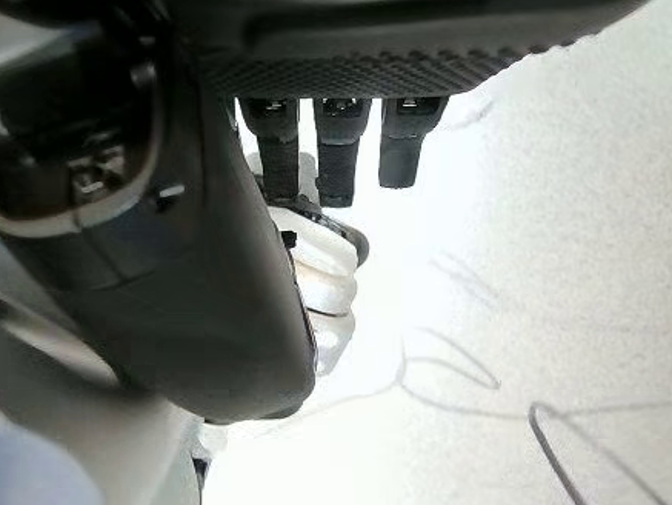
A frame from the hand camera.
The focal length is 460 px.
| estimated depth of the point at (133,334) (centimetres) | 6.7 |
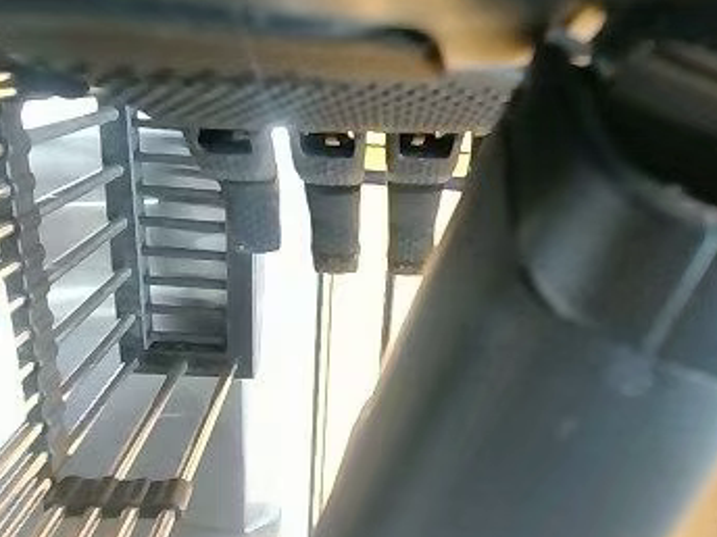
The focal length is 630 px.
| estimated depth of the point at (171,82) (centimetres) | 7.2 |
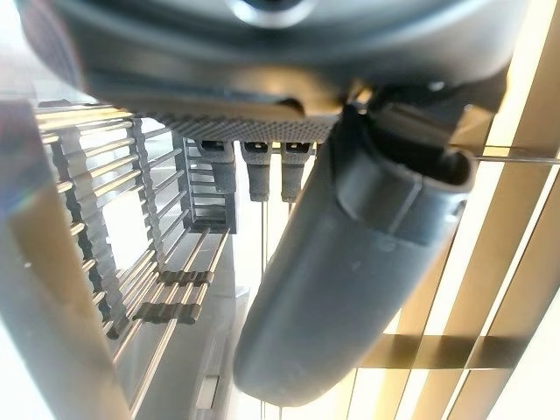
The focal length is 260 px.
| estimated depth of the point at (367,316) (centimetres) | 5.4 |
